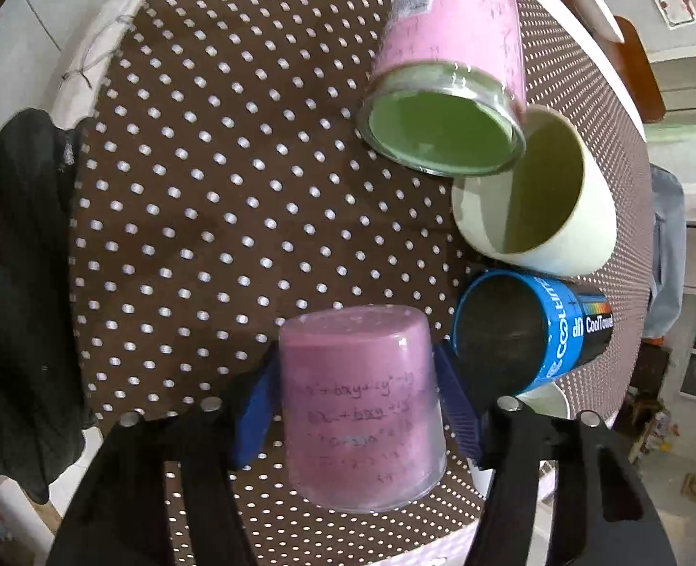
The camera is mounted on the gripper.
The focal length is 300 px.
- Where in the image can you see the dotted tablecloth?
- <190, 214>
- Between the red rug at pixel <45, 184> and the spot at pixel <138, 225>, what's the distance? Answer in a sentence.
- I don't see a red rug.
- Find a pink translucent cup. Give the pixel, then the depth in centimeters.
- <361, 407>, 8.1 centimeters
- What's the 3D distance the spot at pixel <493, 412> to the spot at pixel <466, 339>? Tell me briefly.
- 7.2 centimeters
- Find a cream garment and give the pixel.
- I'd need a view that shows the cream garment, and this one doesn't.
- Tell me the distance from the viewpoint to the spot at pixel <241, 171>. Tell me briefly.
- Close to 9.5 centimeters.
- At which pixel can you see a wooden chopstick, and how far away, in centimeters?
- I don't see a wooden chopstick.
